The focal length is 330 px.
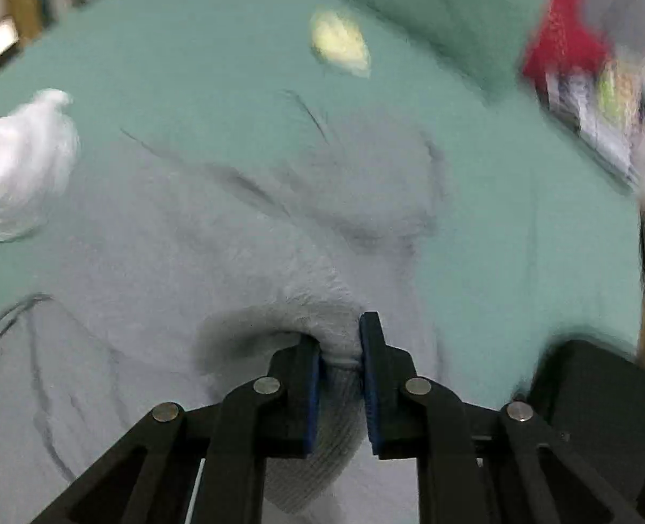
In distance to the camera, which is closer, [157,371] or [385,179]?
[157,371]

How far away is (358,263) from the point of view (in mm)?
403

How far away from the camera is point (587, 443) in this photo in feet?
0.866

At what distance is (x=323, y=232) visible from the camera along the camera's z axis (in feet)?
1.344

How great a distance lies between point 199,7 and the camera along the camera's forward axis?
0.564 m

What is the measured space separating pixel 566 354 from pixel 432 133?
0.424 meters

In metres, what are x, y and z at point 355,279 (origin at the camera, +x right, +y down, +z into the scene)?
(0.039, 0.022, 0.395)

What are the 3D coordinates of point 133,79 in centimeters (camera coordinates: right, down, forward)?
(-34.5, -31.7, 45.1)

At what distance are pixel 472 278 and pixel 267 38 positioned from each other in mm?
582

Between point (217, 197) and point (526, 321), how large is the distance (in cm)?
46.8

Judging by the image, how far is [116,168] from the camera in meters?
0.388

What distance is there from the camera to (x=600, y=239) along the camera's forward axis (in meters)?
0.520

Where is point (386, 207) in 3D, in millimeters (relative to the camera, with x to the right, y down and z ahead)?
(87, -75, 442)

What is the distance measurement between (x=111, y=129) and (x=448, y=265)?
1.781ft

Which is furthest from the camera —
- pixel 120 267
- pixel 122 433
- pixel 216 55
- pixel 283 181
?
pixel 216 55

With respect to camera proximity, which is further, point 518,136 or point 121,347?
point 518,136

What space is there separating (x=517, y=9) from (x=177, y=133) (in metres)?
0.642

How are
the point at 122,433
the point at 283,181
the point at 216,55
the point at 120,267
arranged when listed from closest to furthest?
1. the point at 122,433
2. the point at 120,267
3. the point at 283,181
4. the point at 216,55

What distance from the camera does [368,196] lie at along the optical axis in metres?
0.442

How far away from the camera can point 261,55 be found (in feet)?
1.707

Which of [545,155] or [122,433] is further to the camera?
[545,155]

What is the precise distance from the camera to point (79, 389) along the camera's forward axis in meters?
0.281

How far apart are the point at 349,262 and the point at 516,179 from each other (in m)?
0.379
